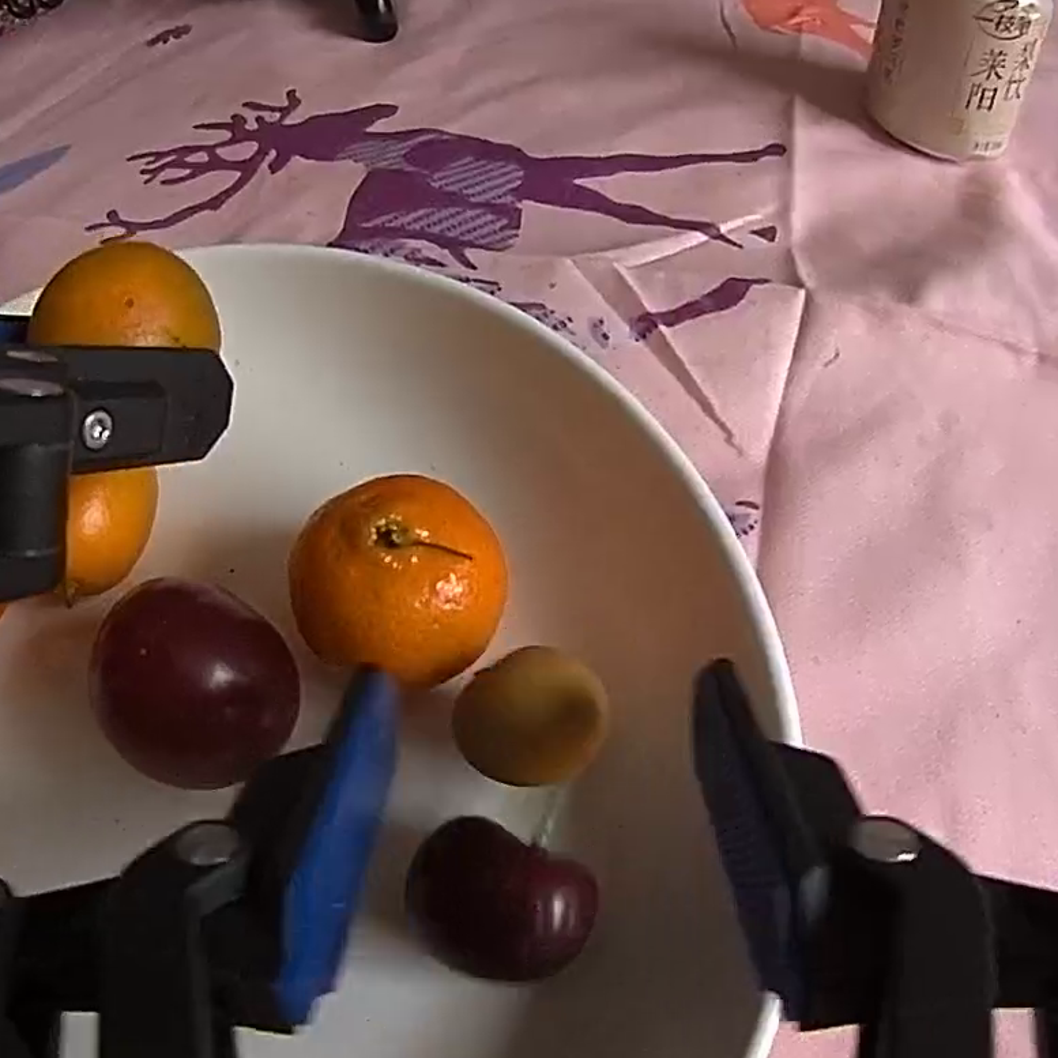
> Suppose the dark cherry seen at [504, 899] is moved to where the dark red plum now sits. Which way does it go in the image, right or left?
left
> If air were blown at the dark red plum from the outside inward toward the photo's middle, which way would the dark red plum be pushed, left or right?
right
